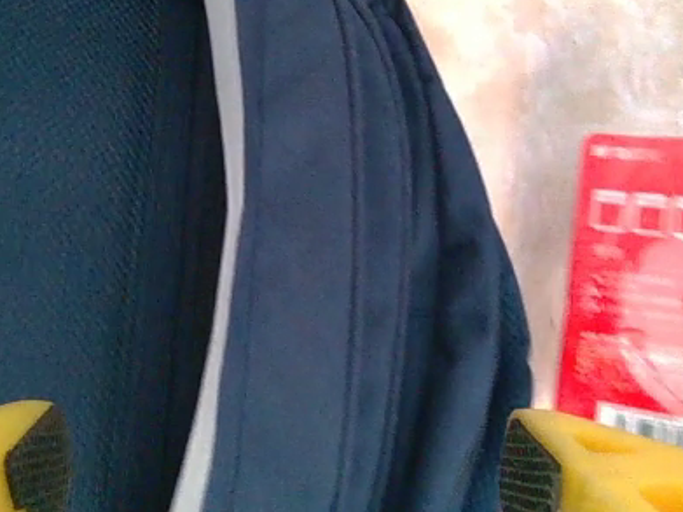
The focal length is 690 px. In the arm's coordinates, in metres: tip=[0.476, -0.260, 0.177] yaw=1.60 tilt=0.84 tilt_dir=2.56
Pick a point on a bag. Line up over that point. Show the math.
Bag: pixel (98, 138)
Where the gripper would land: (84, 389)
Offset right in the image ≈ 0.001 m
Offset up in the image ≈ 0.064 m
Image right, in the arm's axes = (cos(yaw), sin(yaw)) = (cos(1.60), sin(1.60)) = (-0.029, 1.000)
Image up, in the arm's axes = (-sin(yaw), cos(yaw)) = (-1.000, -0.029)
Move = offset right × image right + offset up × image up = 0.001 × (-0.029, 1.000) + 0.064 × (-1.000, -0.029) = (-0.064, -0.001) m
New position = tip + move = (0.476, -0.260) + (-0.064, -0.001) = (0.412, -0.261) m
Distance to move = √((-0.064)² + (-0.001)²) = 0.064 m
Lined up already (within 0.02 m)? 0.064 ≥ 0.02, so no
